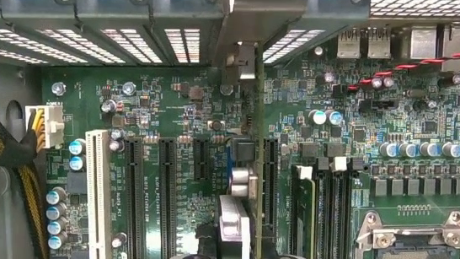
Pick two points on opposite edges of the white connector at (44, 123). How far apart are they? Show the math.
Actual span ≈ 2.3 cm
Endpoints: (44, 105), (44, 148)
Span in pixels = 148 − 105 = 43 px
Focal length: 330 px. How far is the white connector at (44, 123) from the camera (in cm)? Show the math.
Depth = focal length × actual span / span in pixels = 330 × 2.3 / 43 = 17.7 cm
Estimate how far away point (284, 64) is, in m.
0.200
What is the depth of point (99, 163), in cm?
19.0
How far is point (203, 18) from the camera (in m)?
0.095
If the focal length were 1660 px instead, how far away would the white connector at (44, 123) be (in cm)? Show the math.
Depth = focal length × actual span / span in pixels = 1660 × 2.3 / 43 = 88.8 cm
